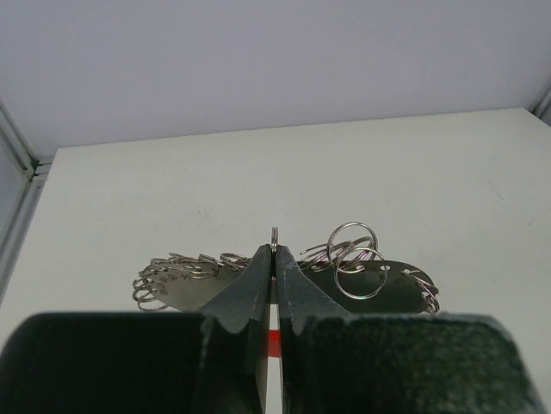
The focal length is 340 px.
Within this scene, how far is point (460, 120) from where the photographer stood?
79.9cm

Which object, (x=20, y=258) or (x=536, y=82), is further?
(x=536, y=82)

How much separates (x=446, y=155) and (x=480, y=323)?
0.751 m

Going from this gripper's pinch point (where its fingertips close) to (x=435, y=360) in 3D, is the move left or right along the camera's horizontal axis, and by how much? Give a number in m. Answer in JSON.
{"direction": "right", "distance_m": 0.016}

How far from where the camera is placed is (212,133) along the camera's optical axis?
2.325 ft

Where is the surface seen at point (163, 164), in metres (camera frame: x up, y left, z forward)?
(0.089, 0.213, 0.627)

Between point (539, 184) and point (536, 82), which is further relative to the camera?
point (536, 82)

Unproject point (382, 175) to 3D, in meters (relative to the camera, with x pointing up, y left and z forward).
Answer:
(0.070, -0.199, 0.639)

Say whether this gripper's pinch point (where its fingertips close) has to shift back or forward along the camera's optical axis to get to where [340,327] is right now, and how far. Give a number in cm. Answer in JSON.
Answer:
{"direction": "back", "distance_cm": 11.7}

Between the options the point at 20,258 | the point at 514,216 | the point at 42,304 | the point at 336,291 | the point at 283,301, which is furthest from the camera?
the point at 514,216

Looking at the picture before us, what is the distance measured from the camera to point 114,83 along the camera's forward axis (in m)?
0.590

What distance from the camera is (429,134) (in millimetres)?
746

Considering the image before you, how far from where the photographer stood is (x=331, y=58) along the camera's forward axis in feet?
2.151

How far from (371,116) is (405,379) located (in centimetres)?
82.0

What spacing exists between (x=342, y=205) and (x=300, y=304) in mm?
508

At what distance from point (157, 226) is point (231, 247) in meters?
0.123

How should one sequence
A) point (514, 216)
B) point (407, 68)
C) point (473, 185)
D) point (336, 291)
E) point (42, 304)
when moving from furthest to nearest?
point (407, 68)
point (473, 185)
point (514, 216)
point (42, 304)
point (336, 291)

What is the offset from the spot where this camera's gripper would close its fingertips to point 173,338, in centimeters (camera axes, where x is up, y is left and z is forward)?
(0.5, 0.8, -11.7)

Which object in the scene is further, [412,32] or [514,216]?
[412,32]

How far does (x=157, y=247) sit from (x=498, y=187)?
2.029 feet

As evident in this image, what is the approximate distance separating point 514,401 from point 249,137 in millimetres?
698

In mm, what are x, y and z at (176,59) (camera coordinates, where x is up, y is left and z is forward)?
(266, 178, 588)

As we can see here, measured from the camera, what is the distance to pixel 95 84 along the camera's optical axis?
583 millimetres

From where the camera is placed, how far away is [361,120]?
78.4cm

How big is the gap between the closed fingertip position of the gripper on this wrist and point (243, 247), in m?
0.361

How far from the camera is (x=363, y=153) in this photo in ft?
2.242

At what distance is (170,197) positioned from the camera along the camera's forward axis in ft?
1.872
